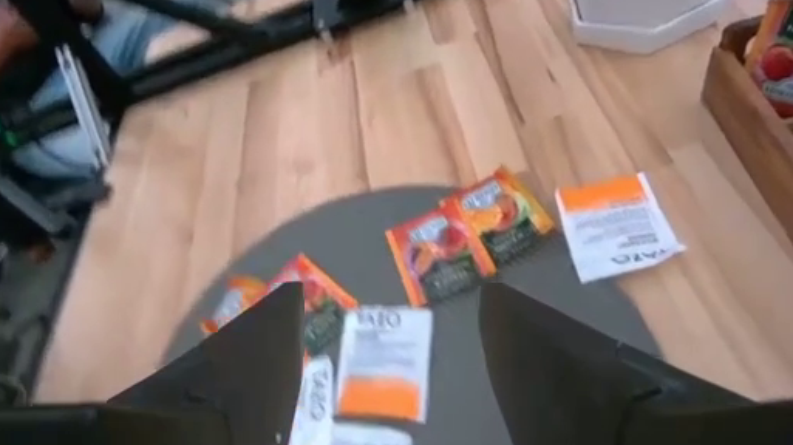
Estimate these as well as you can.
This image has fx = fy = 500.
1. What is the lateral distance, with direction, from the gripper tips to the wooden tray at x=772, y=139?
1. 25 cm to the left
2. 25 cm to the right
2.
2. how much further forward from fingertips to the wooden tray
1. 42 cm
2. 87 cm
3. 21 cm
3.
